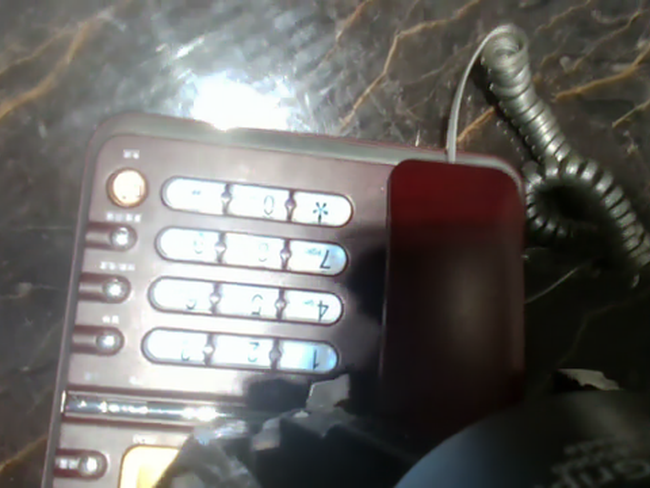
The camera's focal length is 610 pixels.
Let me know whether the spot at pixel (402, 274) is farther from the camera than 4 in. yep
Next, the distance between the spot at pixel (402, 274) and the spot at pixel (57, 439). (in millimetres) 133 mm
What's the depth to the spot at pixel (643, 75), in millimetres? 262 mm
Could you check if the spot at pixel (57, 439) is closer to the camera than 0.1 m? nope
